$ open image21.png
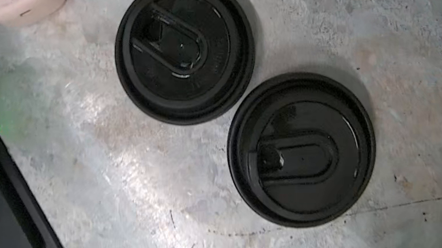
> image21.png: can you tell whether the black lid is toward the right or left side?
right
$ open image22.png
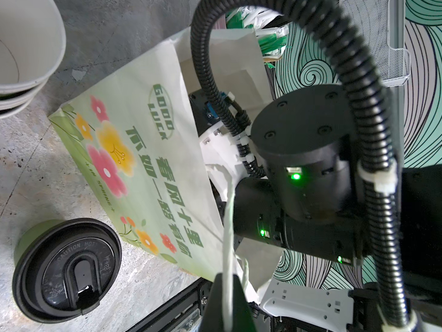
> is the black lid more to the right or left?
left
